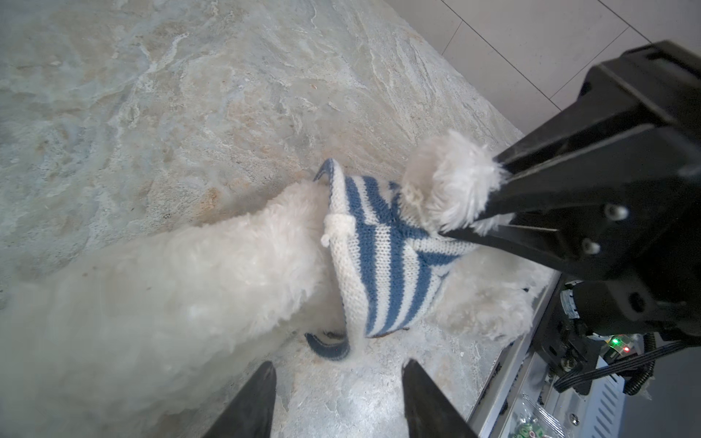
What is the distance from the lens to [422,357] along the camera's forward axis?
247 mm

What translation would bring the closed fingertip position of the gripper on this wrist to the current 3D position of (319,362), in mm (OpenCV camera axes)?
(-16, 57, 124)

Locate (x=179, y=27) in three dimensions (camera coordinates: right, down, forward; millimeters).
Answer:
(-217, -263, 335)

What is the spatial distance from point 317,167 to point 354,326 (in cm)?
22.2

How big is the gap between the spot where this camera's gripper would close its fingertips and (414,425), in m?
0.030

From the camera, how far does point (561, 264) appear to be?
0.382 ft

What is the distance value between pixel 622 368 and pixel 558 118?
35.2 centimetres

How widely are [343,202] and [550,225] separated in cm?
10.5

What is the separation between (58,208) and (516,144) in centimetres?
33.6

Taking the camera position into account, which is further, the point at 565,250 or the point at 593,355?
the point at 593,355

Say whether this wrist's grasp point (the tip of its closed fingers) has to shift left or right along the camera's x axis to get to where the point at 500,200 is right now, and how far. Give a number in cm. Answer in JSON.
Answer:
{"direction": "right", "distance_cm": 6.9}

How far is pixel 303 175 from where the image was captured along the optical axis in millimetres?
295

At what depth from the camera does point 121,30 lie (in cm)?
30.4

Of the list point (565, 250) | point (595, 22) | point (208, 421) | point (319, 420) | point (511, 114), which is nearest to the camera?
point (565, 250)

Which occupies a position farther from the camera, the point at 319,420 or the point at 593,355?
the point at 593,355

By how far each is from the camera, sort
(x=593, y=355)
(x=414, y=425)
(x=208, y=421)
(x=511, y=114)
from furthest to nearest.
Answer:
(x=511, y=114) → (x=593, y=355) → (x=208, y=421) → (x=414, y=425)

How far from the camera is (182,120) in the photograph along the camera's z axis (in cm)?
27.7

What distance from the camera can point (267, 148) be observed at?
0.969 ft

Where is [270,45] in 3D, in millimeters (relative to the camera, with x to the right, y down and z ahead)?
(-105, -269, 375)

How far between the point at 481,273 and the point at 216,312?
0.499 feet

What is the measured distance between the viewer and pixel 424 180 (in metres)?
0.109

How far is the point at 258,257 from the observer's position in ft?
0.338

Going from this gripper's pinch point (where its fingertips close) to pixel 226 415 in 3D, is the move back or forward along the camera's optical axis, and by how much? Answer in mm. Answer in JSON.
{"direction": "back", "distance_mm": 27}

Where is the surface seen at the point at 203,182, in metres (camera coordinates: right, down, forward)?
(-0.140, -0.049, 0.254)

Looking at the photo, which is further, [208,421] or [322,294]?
[208,421]

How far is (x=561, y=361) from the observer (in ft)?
0.915

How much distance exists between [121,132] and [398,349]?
350 millimetres
